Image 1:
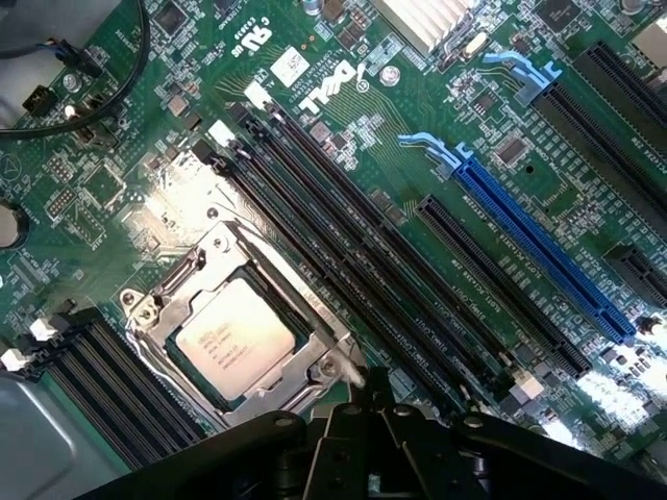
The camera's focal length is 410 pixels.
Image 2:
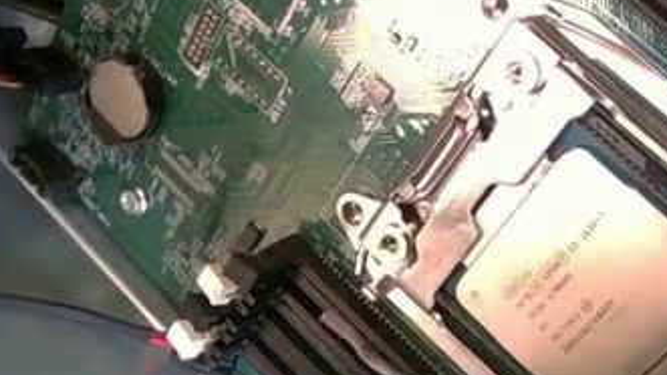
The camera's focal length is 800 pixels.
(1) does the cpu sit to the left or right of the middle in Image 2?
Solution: right
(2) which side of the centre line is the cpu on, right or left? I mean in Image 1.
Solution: left
